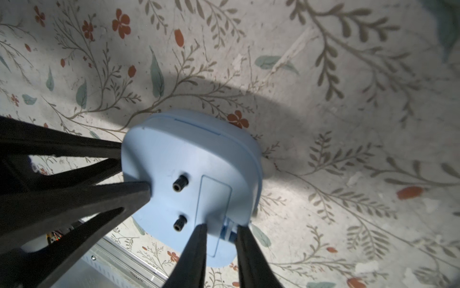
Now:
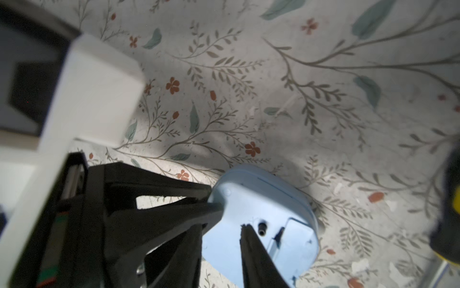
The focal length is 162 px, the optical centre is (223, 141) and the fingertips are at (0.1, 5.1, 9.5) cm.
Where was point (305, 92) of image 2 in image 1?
[324, 27]
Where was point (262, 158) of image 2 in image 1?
[250, 134]
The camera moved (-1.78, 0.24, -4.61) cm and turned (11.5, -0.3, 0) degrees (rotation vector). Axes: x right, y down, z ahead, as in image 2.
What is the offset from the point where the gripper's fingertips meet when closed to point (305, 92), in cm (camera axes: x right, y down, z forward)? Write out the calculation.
Same point in image 1: (324, 27)
Lens distortion: small
Corrected for the turn = (324, 27) rotated by (-11.5, 0.3, 0) degrees = (314, 70)
Shift in y = 70 − 92 = -22 px
Pixels from centre = 70 − 141 = -71 px
Depth = (focal length × move down − pixels from centre × move ahead) ÷ shift = (162 × 0.24 − (-71) × (-4.61)) ÷ (-22) = (38.88 − 327.31) ÷ (-22) = -288.43 ÷ (-22) = 13.1 cm
Right of the camera ≈ 6.7 cm
Down from the camera ≈ -3.7 cm
From the fingertips = (right, down, depth) − fingertips = (6.7, -3.7, 13.1) − (0.1, 5.1, 9.5) = (6.6, -8.8, 3.6) cm
If I closed now, would that point be between the fingertips? no
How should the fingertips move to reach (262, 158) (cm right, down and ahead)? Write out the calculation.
Same point in image 1: (250, 134)
Lens distortion: small
Corrected for the turn = (250, 134) rotated by (-11.5, 0.3, 0) degrees = (251, 167)
Shift in x = 251 − 262 = -11 px
Pixels from centre = 251 − 223 = 28 px
Depth = (focal length × move right − pixels from centre × move ahead) ÷ shift = (162 × (-1.78) − 28 × (-4.61)) ÷ (-11) = (-288.36 − (-129.08)) ÷ (-11) = -159.28 ÷ (-11) = 14.5 cm
Right of the camera = (x − centre x) × depth ÷ focal length = (262 − 223) × 14.5 ÷ 162 = 3.5 cm
Down from the camera = (y − centre y) × depth ÷ focal length = (158 − 141) × 14.5 ÷ 162 = 1.5 cm
From the fingertips = (right, down, depth) − fingertips = (3.5, 1.5, 14.5) − (0.1, 5.1, 9.5) = (3.4, -3.6, 5.0) cm
If I closed now, would that point be between the fingertips? no
